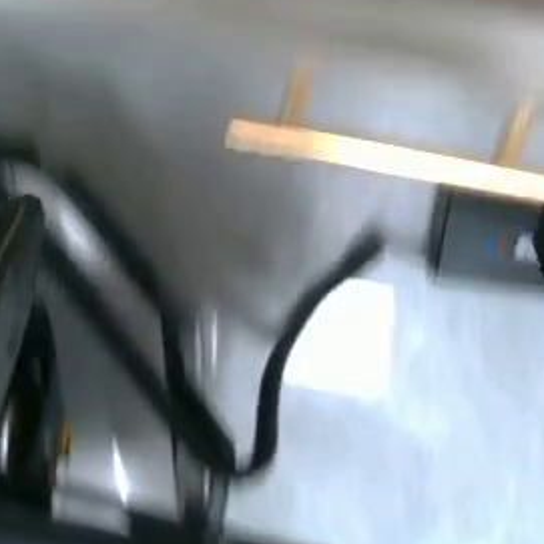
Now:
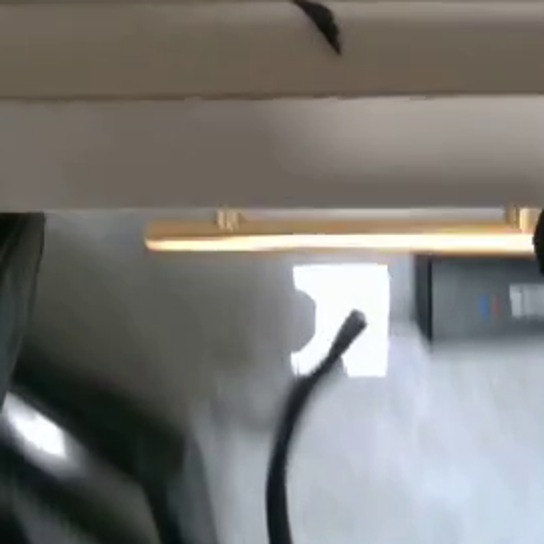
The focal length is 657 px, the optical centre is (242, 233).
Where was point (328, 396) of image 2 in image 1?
[329, 312]
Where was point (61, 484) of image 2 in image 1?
[91, 281]
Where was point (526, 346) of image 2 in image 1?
[521, 291]
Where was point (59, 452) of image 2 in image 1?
[96, 256]
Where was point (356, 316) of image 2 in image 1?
[373, 237]
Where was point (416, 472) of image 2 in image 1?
[400, 402]
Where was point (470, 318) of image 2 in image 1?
[476, 254]
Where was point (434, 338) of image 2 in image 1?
[439, 269]
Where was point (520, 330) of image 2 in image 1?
[518, 276]
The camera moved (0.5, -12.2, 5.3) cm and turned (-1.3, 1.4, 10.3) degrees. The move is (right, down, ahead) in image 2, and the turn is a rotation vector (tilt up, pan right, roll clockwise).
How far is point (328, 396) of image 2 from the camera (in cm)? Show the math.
In image 1: (329, 312)
Lens distortion: small
With the camera's turn undone = (329, 312) rotated by (1.3, -1.4, -10.3) degrees = (324, 281)
Parallax in y = 281 - 396 = -115 px
Pixels from centre = 281 - 233 = 48 px
Depth = (focal length * move down - pixels from centre * move ahead) / parallax = (657 * (-12.2) - 48 * 5.3) / (-115) = (-8015.4 - 254.4) / (-115) = -8269.8 / (-115) = 71.9 cm
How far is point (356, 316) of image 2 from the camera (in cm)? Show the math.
In image 1: (373, 237)
Lens distortion: small
With the camera's turn undone = (373, 237) rotated by (1.3, -1.4, -10.3) degrees = (354, 200)
Parallax in y = 200 - 316 = -116 px
Pixels from centre = 200 - 233 = -33 px
Depth = (focal length * move down - pixels from centre * move ahead) / parallax = (657 * (-12.2) - (-33) * 5.3) / (-116) = (-8015.4 - (-174.9)) / (-116) = -7840.5 / (-116) = 67.6 cm
